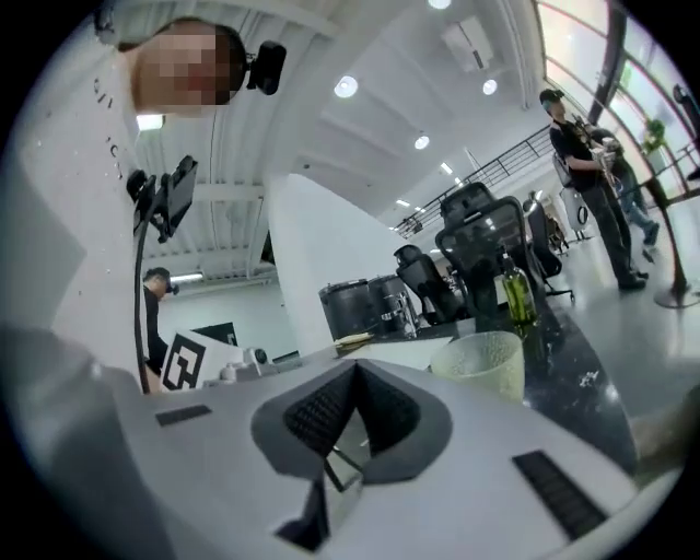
[request] Depth reading at the spot at (464, 310)? (Unit: meters) Roughly is fine.
[reply] Its depth is about 1.3 m.
